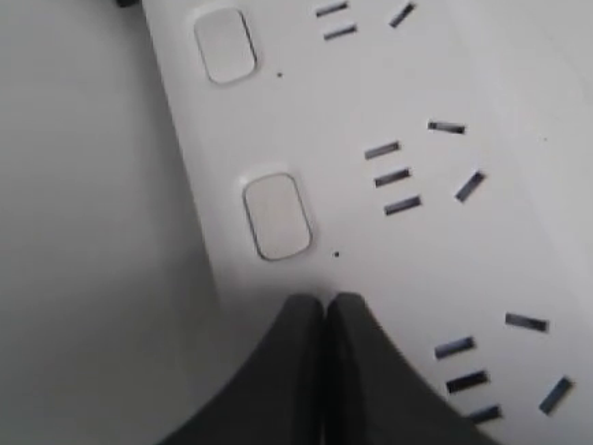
(1) How far away from the viewer does pixel (321, 359) sit? (in centimetres)
Solution: 10.3 cm
(2) Quick one: depth of pixel (160, 404)? (in centimetres)
Solution: 14.6 cm
(3) In this picture, how far from the camera is pixel (304, 328)? (in centimetres)
Solution: 10.3 cm
(4) Work out how far pixel (478, 402) is from pixel (589, 391). (in centimetres)
Solution: 1.9 cm
